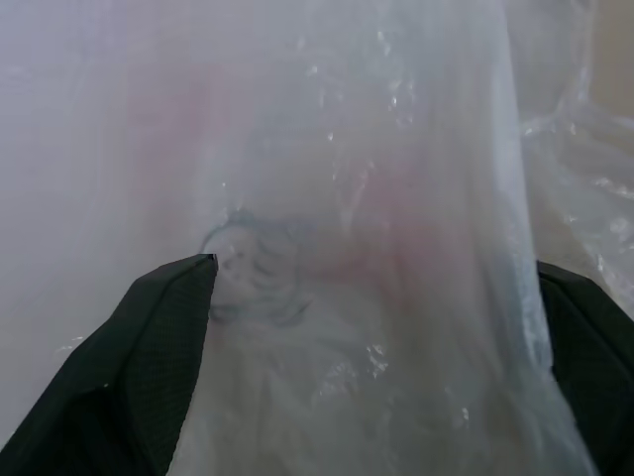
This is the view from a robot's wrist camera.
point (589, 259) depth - 3.6 in
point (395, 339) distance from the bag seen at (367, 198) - 1.4 in
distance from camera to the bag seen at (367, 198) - 4.0 in
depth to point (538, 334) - 3.1 in
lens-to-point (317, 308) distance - 4.1 in
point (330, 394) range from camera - 3.9 in
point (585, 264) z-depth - 3.6 in
